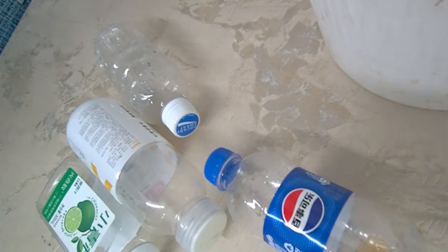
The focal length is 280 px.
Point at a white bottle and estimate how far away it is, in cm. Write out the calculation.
Location: (145, 75)
Edges: (123, 98), (175, 64)
Size in pixels = sqrt((175 - 123)^2 + (98 - 64)^2) = 62 px
Physical size ≈ 6.1 cm
Depth = focal length * physical size / size in pixels = 280 * 6.1 / 62 = 27.5 cm
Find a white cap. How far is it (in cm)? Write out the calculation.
Location: (181, 117)
Edges: (168, 102), (193, 131)
Size in pixels = sqrt((193 - 168)^2 + (131 - 102)^2) = 38 px
Physical size ≈ 3.5 cm
Depth = focal length * physical size / size in pixels = 280 * 3.5 / 38 = 25.8 cm
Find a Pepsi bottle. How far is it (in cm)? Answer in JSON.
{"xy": [340, 236], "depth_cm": 16.6}
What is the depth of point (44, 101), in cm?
43.1
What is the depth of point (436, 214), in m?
0.200
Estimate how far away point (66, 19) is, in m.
0.488
